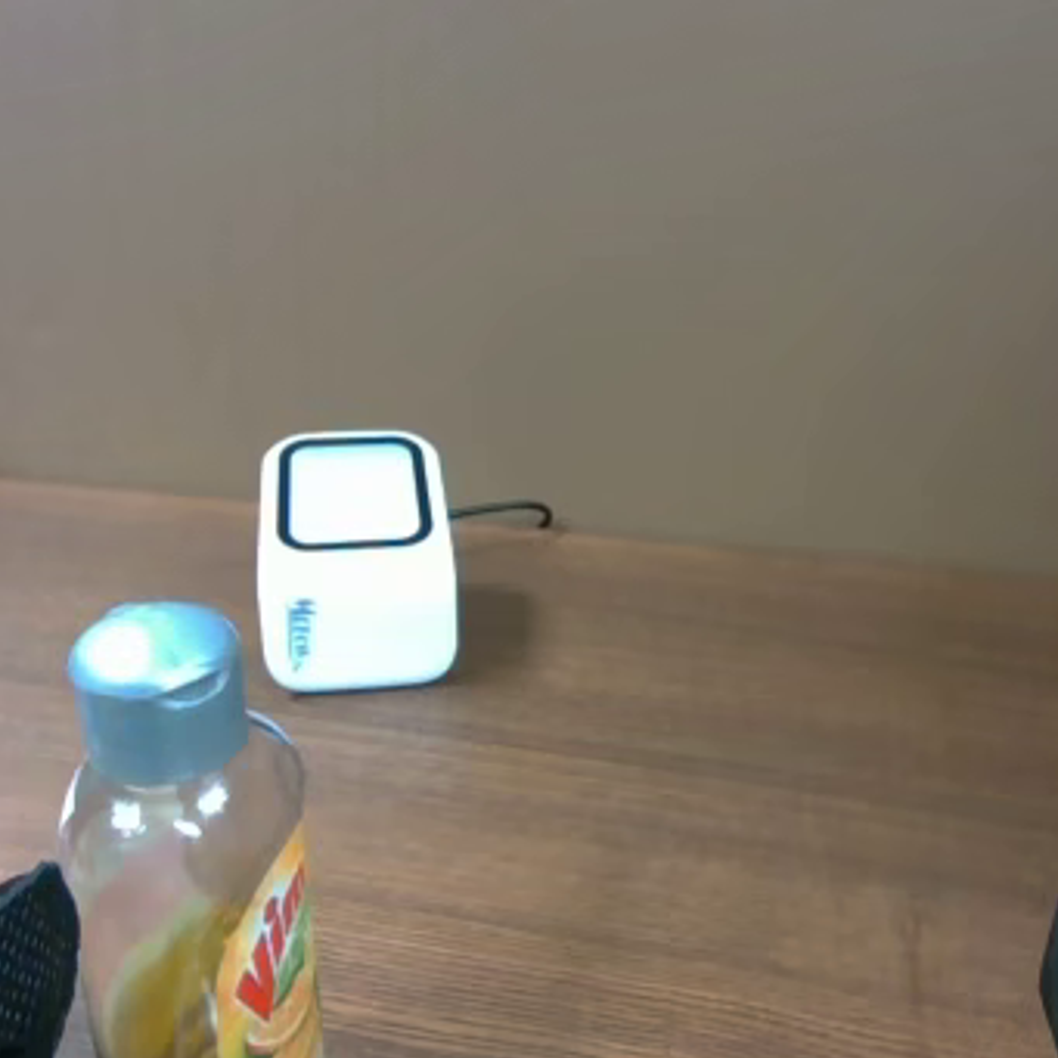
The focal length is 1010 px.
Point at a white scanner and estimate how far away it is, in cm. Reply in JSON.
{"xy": [361, 591], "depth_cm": 45.3}
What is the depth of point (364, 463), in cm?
50.9
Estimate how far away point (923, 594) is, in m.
0.582
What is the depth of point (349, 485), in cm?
49.6
